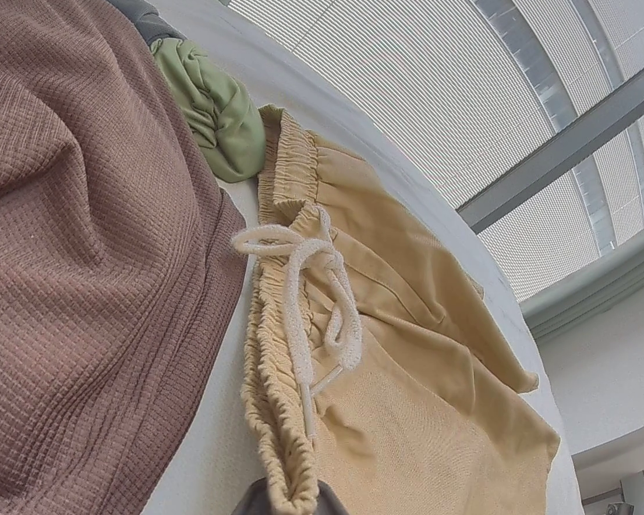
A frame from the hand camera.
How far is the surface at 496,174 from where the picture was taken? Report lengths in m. 1.394 m
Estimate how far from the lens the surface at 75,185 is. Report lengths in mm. 78 mm
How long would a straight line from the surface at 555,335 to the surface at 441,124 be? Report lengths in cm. 151.7 cm
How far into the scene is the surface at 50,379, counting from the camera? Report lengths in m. 0.055 m
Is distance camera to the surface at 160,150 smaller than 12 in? yes
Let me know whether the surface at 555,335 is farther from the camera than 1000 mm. yes
